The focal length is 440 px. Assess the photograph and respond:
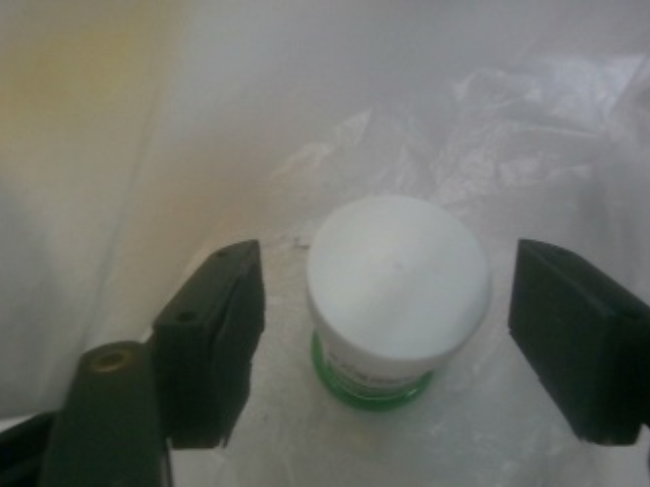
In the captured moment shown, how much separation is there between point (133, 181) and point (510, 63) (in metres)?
0.188

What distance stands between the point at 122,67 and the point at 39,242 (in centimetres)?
9.2

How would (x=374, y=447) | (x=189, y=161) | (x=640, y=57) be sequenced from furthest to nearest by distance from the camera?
(x=640, y=57) → (x=189, y=161) → (x=374, y=447)

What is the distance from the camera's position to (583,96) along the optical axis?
21.1cm

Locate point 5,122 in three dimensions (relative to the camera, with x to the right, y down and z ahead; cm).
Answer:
(-12.9, -4.9, 18.2)

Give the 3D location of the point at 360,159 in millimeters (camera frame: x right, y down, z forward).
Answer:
(15, -35, 183)

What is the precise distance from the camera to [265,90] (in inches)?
7.85

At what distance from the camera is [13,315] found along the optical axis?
14.3 centimetres

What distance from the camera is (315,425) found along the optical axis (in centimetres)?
13.0

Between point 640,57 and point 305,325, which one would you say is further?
point 640,57

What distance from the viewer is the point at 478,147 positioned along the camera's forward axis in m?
0.190

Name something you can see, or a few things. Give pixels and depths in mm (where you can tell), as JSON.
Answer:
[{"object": "small jar", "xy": [397, 295], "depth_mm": 98}, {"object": "clear plastic bag", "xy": [575, 132]}]

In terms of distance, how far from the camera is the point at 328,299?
0.099 m

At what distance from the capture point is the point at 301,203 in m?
0.170

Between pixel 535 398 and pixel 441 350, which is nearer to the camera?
pixel 441 350

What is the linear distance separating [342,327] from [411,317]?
0.015 meters

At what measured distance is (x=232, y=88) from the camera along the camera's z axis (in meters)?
0.199
